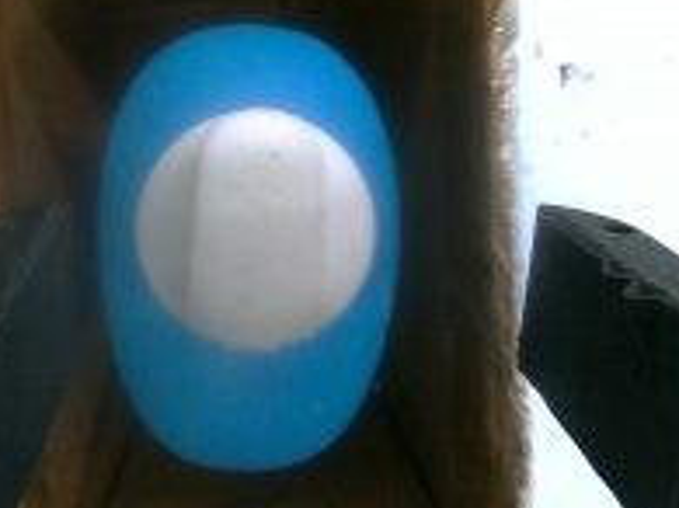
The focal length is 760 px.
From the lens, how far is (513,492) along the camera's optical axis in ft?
0.463

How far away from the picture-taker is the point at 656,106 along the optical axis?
1.019 feet

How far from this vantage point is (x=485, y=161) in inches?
5.44

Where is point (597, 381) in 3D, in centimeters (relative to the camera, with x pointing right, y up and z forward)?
(2.9, -1.4, 9.2)

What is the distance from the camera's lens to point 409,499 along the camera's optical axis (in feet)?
0.583

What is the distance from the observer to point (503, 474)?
0.141m

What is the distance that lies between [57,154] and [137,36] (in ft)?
0.347

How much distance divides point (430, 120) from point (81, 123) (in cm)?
10.5

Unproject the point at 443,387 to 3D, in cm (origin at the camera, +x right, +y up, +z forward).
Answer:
(2.1, -2.8, 16.6)

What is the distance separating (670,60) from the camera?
0.309 meters

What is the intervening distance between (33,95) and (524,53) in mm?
200

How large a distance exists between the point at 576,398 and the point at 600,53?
0.787ft

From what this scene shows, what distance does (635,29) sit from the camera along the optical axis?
30.6cm

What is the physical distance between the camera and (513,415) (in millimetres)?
139

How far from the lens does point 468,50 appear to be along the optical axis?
142 mm

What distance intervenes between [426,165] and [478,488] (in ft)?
0.225

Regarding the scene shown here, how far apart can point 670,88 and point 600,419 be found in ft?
0.830

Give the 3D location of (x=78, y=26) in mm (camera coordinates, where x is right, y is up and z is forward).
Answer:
(-82, 71, 223)
